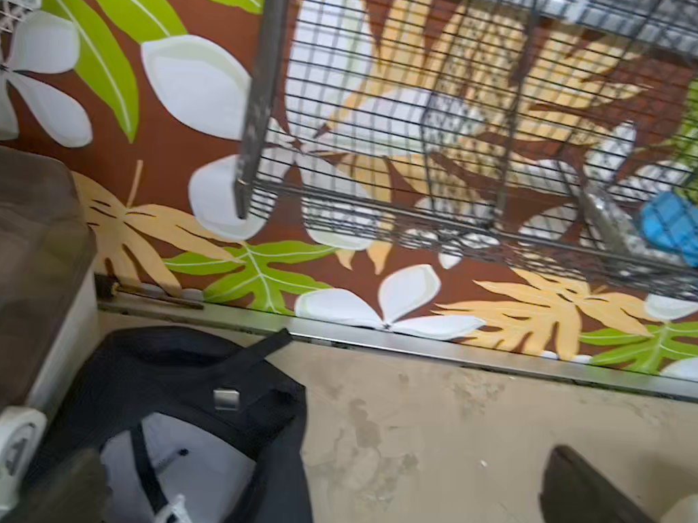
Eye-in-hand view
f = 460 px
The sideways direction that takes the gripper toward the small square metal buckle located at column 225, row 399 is left.
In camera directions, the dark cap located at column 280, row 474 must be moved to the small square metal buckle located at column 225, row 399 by 5 cm to the left, 5 cm up and 2 cm forward.
